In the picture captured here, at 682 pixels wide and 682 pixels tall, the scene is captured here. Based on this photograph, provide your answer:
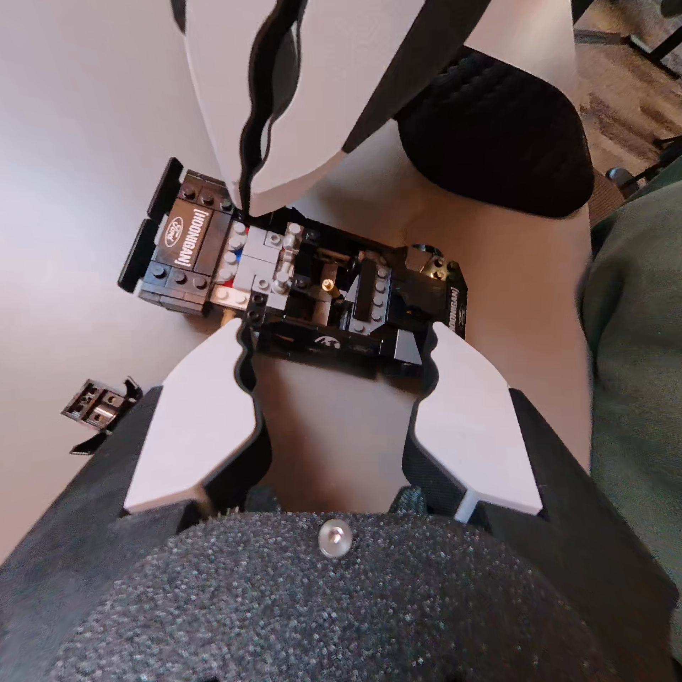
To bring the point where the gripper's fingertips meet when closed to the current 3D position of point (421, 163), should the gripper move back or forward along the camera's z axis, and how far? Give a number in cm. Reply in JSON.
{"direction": "forward", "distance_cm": 6.1}

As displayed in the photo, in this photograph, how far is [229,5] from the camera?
3.19 inches

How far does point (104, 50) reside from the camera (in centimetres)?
15.6

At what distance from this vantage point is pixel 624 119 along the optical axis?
185.4 cm

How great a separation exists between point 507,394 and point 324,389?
0.092 meters

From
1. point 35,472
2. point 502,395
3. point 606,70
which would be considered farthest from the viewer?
point 606,70

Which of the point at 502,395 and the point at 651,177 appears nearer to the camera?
the point at 502,395

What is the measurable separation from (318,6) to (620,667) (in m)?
0.148

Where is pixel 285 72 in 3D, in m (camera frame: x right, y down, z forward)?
(-0.022, -0.107, 0.114)

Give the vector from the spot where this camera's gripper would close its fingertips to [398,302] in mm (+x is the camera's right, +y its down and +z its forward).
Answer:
(30, -10, 2)

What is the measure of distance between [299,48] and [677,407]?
0.865 feet

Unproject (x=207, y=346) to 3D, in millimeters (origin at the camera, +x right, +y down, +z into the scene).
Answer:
(-48, 2, 103)

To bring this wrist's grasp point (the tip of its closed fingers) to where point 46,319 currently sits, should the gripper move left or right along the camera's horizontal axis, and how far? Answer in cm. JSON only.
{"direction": "left", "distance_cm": 12.6}

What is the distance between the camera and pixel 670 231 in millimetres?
185

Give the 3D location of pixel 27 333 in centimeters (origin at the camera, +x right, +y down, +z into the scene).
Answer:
(-13.2, -0.3, 12.0)

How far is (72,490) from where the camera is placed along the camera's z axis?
0.193ft

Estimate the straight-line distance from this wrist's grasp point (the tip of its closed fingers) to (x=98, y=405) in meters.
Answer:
0.110

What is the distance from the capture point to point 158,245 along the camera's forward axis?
4.78 inches

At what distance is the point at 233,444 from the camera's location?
0.226 feet

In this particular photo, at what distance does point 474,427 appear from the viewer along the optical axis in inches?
2.93

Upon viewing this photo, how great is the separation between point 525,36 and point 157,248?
0.419m

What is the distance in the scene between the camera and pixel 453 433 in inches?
2.86

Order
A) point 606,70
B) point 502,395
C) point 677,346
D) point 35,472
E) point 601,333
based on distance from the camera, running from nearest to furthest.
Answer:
point 502,395, point 35,472, point 677,346, point 601,333, point 606,70

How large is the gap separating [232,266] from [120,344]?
0.061 metres

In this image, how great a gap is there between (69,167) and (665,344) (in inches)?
13.87

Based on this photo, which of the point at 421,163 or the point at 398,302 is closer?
the point at 398,302

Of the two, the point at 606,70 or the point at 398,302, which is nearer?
the point at 398,302
